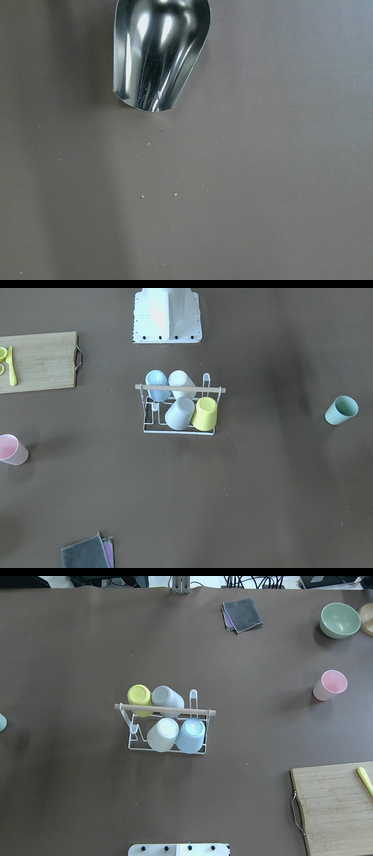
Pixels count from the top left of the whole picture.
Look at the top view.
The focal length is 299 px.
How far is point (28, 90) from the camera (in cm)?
34.0
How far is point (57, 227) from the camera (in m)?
0.353
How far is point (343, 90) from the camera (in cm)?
35.0
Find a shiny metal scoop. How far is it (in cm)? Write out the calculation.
Pixel: (161, 41)
Endpoints: (114, 39), (205, 41)
Size in pixels = √((205 − 114)² + (41 − 39)²) = 91 px
Real size ≈ 9.5 cm
Distance from the camera = focal length × real size / size in pixels = 299 × 9.5 / 91 = 31.2 cm
